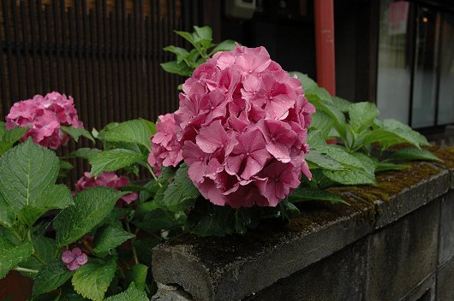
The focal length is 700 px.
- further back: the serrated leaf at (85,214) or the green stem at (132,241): the green stem
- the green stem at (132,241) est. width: 6 millimetres
